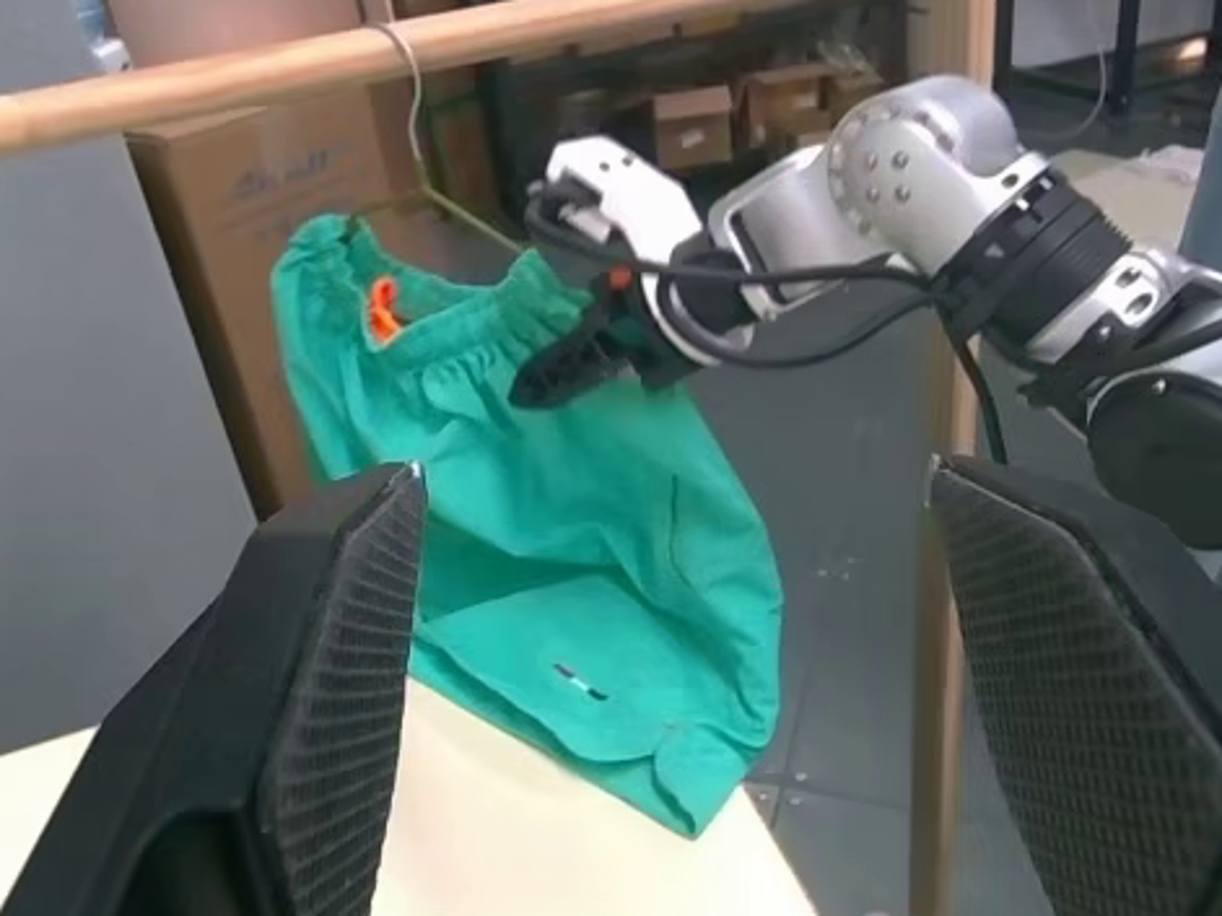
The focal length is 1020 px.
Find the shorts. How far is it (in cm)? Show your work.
Position in the image: (548, 528)
Edges: (433, 273), (700, 836)
Span in the image = √((700 - 433)² + (836 - 273)²) = 623 px
Physical span ≈ 29.1 cm
Depth = focal length × physical span / span in the image = 1020 × 29.1 / 623 = 47.6 cm
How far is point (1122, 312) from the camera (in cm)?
35.2
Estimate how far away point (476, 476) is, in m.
0.508
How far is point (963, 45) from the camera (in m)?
0.428
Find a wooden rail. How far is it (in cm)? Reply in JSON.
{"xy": [364, 50], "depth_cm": 39.6}
